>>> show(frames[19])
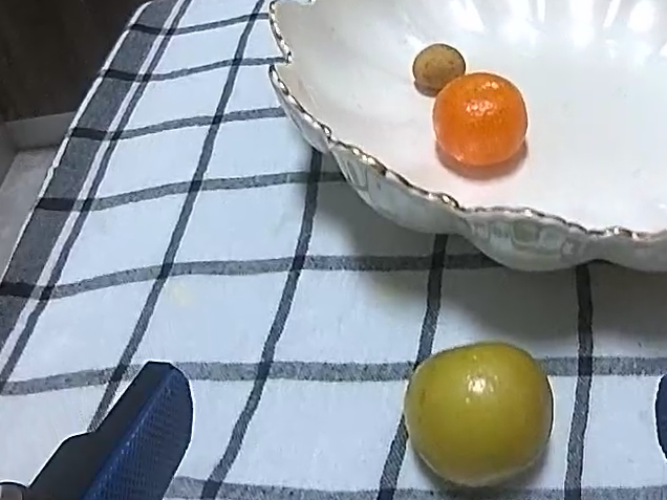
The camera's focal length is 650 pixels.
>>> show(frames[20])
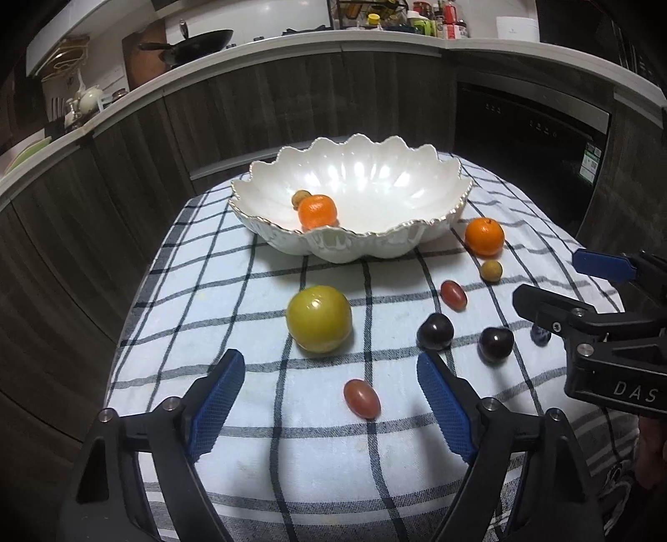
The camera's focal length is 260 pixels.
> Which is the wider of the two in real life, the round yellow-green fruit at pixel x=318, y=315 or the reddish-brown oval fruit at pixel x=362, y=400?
The round yellow-green fruit
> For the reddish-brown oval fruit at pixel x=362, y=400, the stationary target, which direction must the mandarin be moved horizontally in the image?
Left
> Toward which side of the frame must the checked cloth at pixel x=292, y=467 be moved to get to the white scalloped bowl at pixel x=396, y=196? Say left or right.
Right
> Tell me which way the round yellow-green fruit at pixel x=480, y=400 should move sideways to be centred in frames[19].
Left
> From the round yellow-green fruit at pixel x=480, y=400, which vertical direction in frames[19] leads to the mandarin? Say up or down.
Up
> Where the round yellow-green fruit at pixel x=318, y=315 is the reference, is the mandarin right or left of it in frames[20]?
Right
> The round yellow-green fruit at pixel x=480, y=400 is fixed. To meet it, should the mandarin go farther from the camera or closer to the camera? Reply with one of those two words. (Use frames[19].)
Closer
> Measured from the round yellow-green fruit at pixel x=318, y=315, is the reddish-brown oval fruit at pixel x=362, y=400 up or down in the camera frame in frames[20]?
Down
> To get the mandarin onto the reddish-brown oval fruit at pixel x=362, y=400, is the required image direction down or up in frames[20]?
Down
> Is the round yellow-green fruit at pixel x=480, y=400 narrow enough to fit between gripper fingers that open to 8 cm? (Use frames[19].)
Yes
